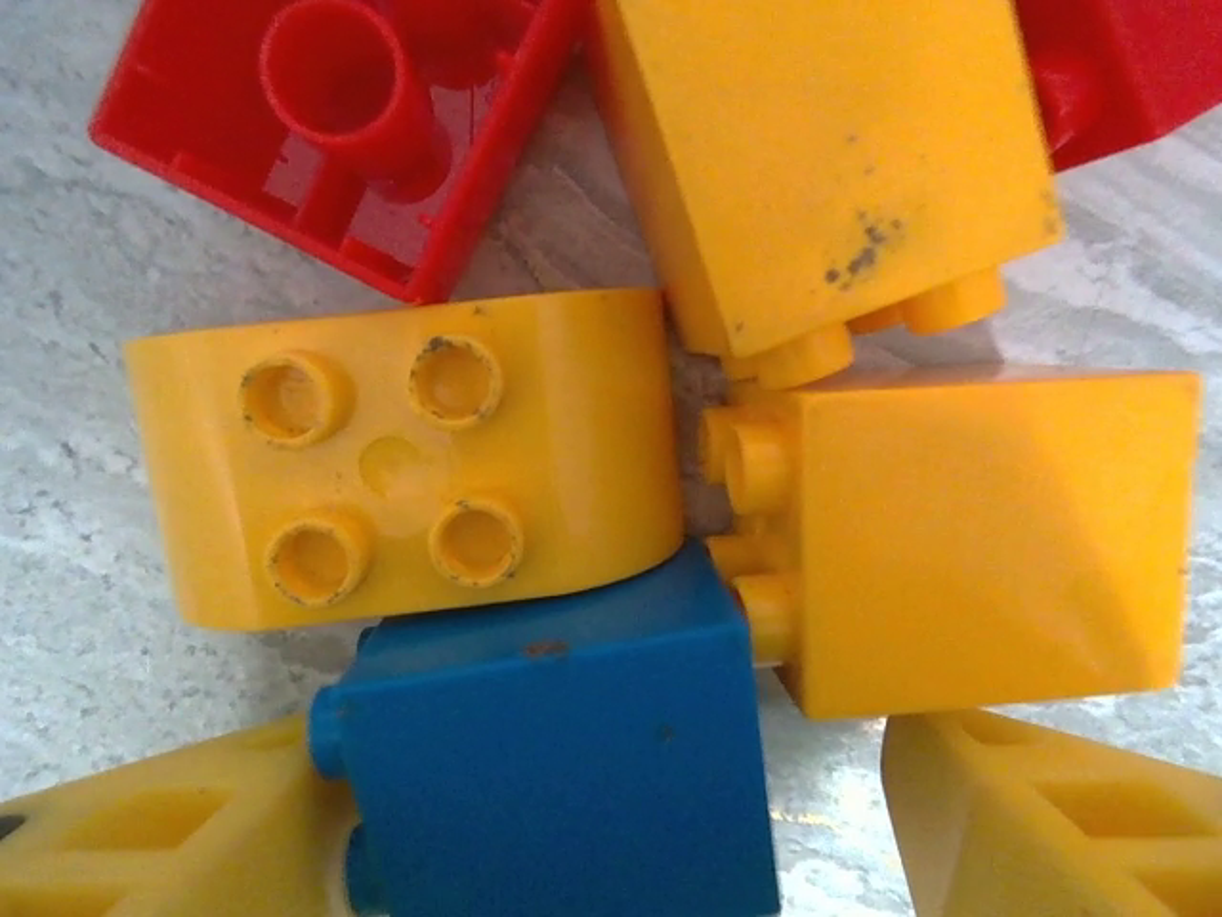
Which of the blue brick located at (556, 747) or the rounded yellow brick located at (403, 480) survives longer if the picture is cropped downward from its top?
The blue brick

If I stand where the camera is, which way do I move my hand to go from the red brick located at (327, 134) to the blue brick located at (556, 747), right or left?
Right

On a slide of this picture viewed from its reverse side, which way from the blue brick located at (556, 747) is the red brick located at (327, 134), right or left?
Right

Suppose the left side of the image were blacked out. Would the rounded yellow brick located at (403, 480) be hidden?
Yes

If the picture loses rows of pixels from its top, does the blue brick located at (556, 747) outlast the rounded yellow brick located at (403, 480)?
Yes

